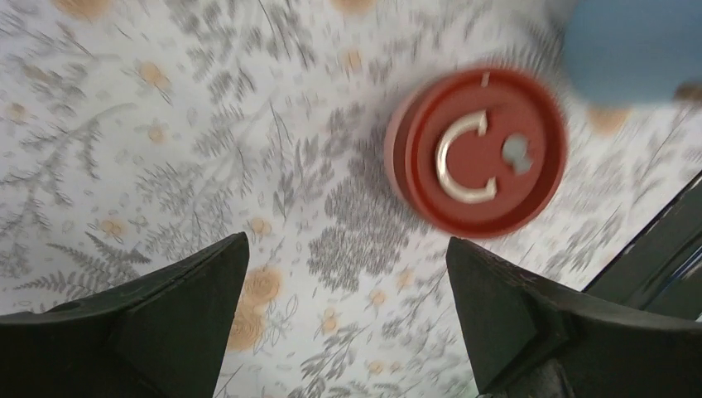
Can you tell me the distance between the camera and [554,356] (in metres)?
0.073

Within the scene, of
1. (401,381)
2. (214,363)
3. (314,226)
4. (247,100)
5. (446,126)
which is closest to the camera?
(214,363)

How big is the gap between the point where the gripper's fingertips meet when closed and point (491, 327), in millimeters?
64

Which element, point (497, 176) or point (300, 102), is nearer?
point (497, 176)

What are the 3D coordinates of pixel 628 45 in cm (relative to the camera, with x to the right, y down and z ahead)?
(18.3, -10.5, 23.4)

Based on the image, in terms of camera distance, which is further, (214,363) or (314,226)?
(314,226)

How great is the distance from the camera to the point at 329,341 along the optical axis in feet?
1.014

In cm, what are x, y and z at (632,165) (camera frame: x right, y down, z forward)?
(25.1, -3.3, 31.6)

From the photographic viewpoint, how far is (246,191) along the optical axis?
0.895 feet

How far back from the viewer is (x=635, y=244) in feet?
1.093

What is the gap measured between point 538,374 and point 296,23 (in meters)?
0.255

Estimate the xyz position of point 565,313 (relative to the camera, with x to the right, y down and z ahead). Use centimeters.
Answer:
(4.3, 2.2, 7.2)

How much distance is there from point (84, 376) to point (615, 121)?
38.0cm

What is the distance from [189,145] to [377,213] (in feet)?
0.501

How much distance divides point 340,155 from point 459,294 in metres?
0.166

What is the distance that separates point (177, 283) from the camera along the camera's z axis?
93 mm

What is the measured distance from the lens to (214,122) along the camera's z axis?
0.851 feet

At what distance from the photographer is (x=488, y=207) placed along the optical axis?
239 millimetres

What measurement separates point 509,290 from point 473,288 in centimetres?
2.8

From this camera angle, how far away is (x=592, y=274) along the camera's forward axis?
0.334 metres

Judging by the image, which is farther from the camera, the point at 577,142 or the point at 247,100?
the point at 577,142

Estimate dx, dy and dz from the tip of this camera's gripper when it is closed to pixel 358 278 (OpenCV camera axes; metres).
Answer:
(0.007, 0.045, 0.152)

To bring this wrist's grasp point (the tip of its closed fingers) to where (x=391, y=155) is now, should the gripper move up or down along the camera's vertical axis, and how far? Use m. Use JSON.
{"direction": "up", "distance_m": 0.050}

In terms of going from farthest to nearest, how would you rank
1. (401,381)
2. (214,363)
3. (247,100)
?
(401,381)
(247,100)
(214,363)

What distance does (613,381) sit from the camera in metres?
0.058

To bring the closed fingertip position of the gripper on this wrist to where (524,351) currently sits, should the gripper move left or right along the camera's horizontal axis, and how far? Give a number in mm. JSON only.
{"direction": "right", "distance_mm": 44}

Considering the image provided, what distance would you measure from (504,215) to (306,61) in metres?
0.178
